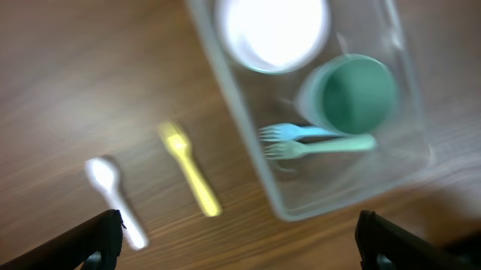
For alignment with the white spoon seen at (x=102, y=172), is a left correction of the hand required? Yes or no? Yes.
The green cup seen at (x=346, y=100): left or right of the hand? Right.
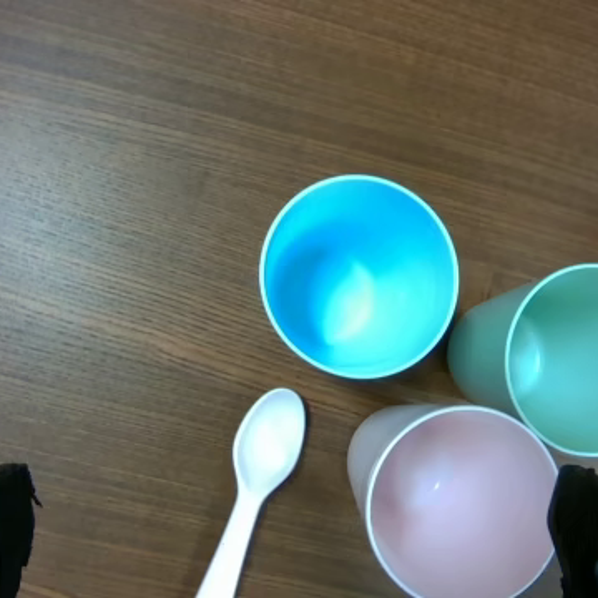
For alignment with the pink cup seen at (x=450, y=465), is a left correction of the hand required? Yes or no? No.
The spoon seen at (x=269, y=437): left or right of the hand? Left.
